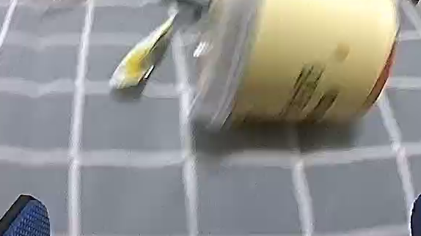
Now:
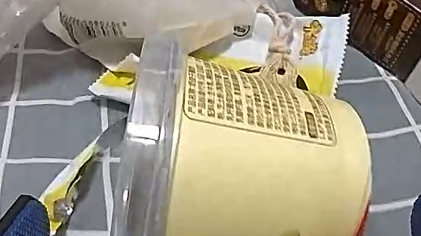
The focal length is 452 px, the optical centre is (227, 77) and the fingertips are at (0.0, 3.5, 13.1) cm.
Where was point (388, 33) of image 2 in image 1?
out of view
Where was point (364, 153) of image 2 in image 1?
[391, 9]
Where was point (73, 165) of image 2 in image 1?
[154, 34]
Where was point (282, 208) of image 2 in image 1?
[337, 26]
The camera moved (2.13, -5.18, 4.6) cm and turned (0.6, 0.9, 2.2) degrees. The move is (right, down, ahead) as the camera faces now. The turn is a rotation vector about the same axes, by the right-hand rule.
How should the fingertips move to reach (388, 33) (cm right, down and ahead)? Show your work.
In image 1: out of view, so can't triangulate
Estimated depth ≈ 22.7 cm
Right of the camera ≈ 8.5 cm
Down from the camera ≈ -2.3 cm
Offset = (right, down, depth) - fingertips = (8.5, -2.3, 22.7) - (0.0, 3.5, 13.1) = (8.5, -5.8, 9.6) cm
Would the fingertips close on that exact spot? no
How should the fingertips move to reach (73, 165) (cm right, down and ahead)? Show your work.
In image 1: (154, 34)
Lens distortion: large, but it has little effect on this depth
With the camera's turn undone = (154, 34) rotated by (-0.6, -0.9, -2.2) degrees = (145, 42)
Disparity in y = 42 - 165 = -123 px
Pixels from centre = 42 - 77 = -35 px
Depth = (focal length * move down - pixels from centre * move ahead) / disparity = (452 * (-5.18) - (-35) * 4.6) / (-123) = (-2341.36 - (-161)) / (-123) = -2180.36 / (-123) = 17.7 cm
Right of the camera ≈ -6.4 cm
Down from the camera ≈ 3.6 cm
Offset = (right, down, depth) - fingertips = (-6.4, 3.6, 17.7) - (0.0, 3.5, 13.1) = (-6.4, 0.1, 4.6) cm
Would the fingertips close on that exact spot? no
